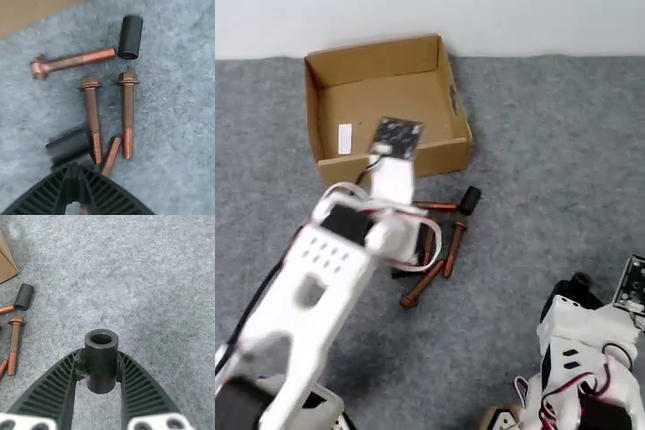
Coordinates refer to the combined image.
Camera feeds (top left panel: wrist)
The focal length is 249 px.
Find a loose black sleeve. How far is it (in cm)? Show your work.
Location: (130, 36)
Opposite edges: (119, 35), (140, 38)
Size in pixels = sqrt((140 - 119)**2 + (38 - 35)**2) = 21 px
Real size ~ 1.8 cm
Distance = focal length * real size / size in pixels = 249 * 1.8 / 21 = 21.3 cm
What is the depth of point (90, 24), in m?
0.228
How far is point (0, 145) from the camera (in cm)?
21.4
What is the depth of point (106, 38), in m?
0.229
